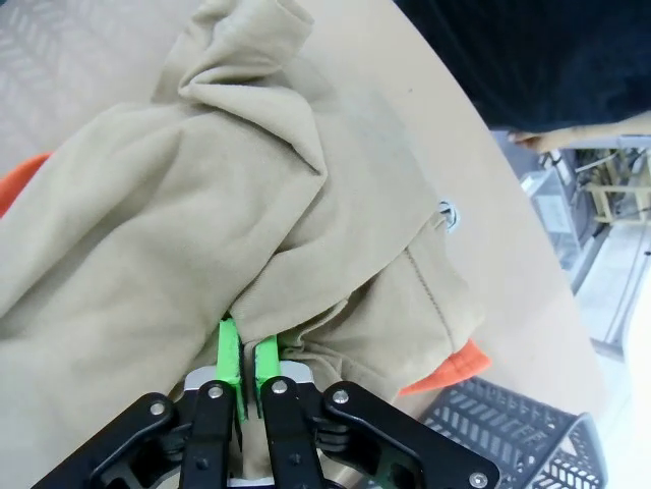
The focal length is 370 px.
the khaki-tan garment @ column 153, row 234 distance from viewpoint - 122 mm
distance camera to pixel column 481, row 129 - 281 mm
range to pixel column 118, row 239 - 122 mm
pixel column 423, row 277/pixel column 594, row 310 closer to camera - pixel column 423, row 277
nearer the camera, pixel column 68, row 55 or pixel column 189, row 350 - pixel column 189, row 350
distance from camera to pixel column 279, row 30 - 130 mm
